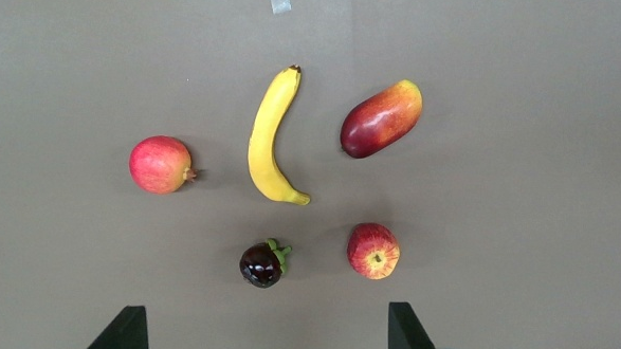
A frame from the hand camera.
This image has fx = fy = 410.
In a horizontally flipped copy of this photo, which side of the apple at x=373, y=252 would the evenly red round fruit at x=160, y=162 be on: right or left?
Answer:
right
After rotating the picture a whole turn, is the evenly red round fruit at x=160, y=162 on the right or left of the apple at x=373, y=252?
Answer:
left
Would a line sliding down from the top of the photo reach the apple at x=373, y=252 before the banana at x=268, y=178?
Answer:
no
